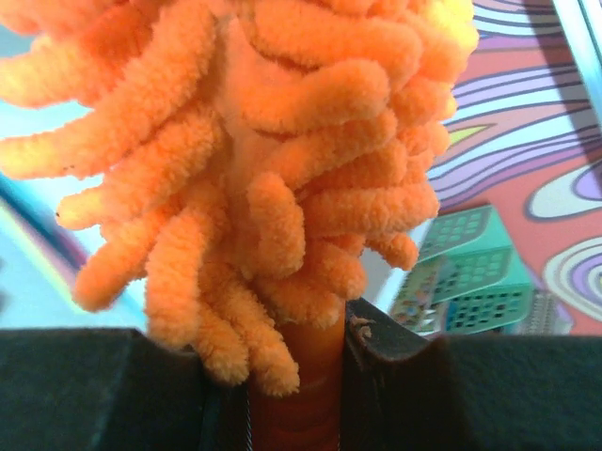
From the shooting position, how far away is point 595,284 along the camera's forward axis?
1.845 ft

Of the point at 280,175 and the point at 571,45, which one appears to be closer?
the point at 280,175

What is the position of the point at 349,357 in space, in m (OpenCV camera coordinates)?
(0.010, 0.026, 0.074)

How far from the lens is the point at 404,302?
0.591 meters

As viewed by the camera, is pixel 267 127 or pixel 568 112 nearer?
pixel 267 127

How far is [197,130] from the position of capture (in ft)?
0.210

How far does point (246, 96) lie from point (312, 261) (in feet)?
0.106

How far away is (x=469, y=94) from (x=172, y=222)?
1.698 ft

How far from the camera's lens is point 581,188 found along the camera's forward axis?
0.491 metres

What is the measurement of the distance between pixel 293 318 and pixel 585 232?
0.607 m

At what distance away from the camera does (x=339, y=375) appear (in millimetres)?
81

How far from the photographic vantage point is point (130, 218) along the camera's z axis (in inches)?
2.51

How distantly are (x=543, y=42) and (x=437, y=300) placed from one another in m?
0.376

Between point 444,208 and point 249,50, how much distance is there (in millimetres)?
604

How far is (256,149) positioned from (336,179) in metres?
0.016

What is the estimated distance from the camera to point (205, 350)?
6.1 cm

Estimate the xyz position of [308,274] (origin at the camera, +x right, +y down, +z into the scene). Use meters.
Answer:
(0.002, 0.009, 0.073)

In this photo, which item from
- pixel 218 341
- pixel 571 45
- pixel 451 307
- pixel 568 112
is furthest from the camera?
pixel 451 307

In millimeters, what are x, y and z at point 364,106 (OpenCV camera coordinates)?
(10, -19, 58)

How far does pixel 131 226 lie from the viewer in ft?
0.230

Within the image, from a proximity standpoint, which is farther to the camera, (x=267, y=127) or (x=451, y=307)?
(x=451, y=307)

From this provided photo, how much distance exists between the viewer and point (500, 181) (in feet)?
1.772

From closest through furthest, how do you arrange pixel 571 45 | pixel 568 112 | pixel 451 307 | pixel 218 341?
pixel 218 341
pixel 571 45
pixel 568 112
pixel 451 307
